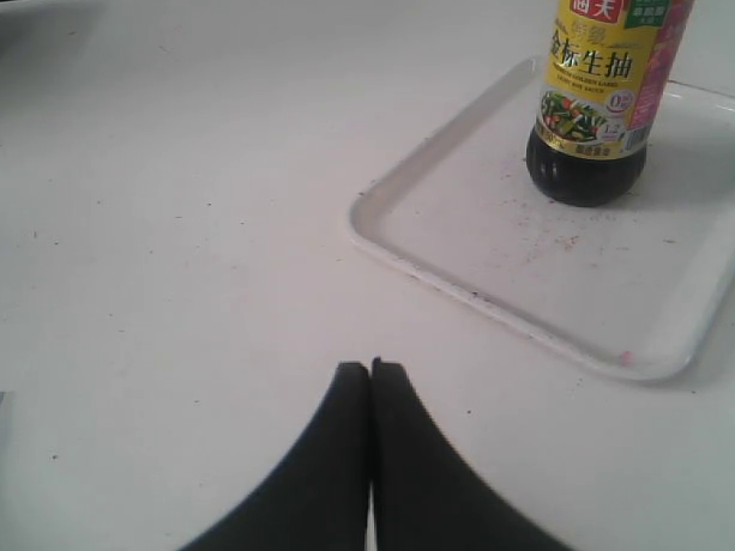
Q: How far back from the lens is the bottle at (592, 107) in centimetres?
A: 29.8 centimetres.
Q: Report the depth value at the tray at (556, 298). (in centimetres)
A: 30.4 centimetres.
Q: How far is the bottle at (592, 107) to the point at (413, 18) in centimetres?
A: 29.7 centimetres.
